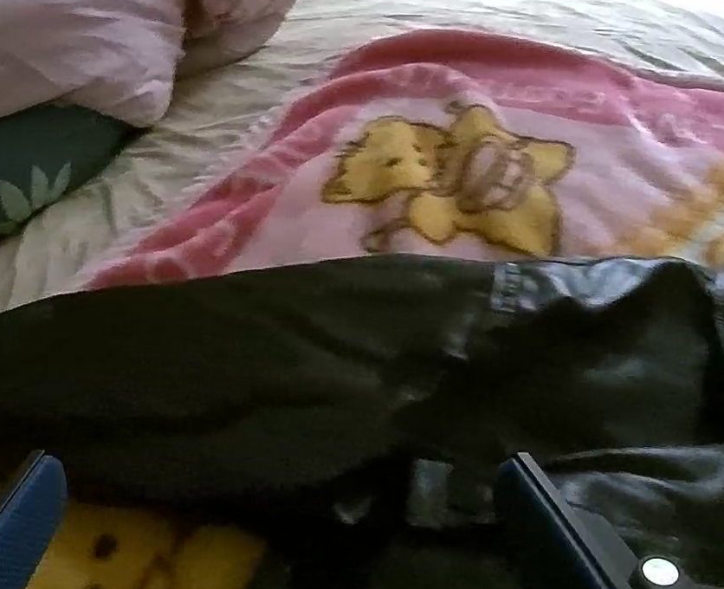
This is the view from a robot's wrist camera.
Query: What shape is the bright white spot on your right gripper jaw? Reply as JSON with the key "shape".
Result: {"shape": "round"}
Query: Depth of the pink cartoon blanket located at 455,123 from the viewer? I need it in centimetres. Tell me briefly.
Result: The camera is 45.6 centimetres from the pink cartoon blanket located at 455,123.
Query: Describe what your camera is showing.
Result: A shiny black garment lies across a pink blanket with yellow cartoon animals on a bed with cream bedding, and the two jaws of my gripper show at the bottom.
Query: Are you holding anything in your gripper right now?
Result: No, my gripper's jaws are open and don't appear to be holding anything.
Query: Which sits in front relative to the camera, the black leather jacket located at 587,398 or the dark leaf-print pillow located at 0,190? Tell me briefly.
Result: The black leather jacket, I think.
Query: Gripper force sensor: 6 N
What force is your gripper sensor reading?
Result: My gripper force sensor reads 6 N.
